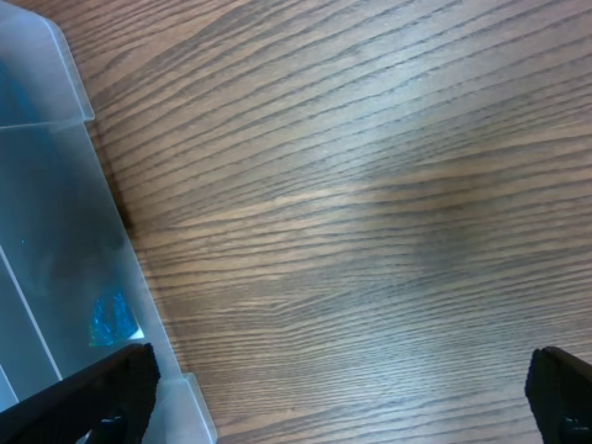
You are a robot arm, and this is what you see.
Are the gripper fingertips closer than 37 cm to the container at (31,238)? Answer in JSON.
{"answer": true}

